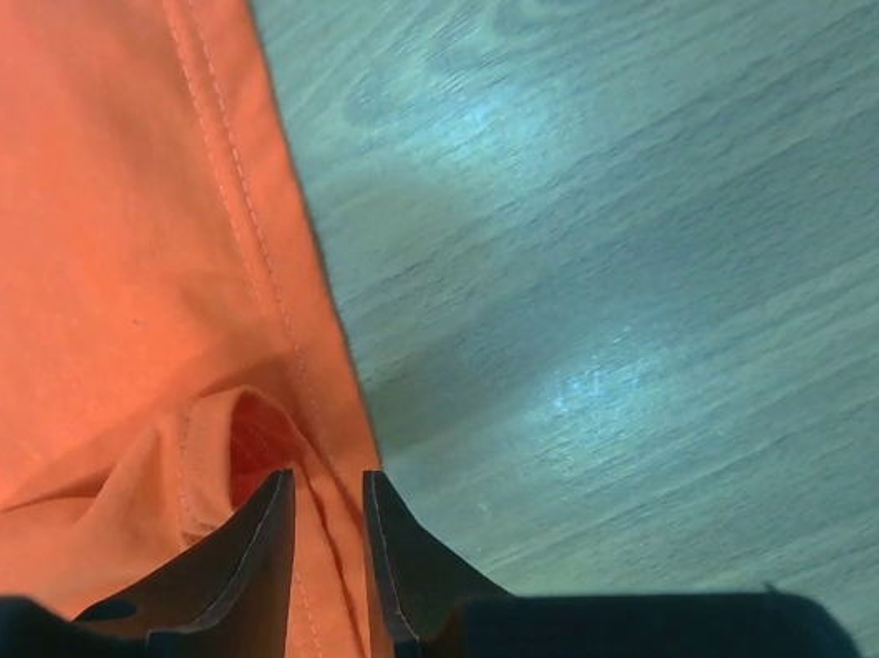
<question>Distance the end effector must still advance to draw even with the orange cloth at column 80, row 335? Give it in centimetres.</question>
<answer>4.8</answer>
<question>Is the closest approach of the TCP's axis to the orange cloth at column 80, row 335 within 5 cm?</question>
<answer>No</answer>
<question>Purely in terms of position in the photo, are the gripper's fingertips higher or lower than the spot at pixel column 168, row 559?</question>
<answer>Higher</answer>
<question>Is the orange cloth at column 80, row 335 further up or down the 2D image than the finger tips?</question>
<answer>Up</answer>
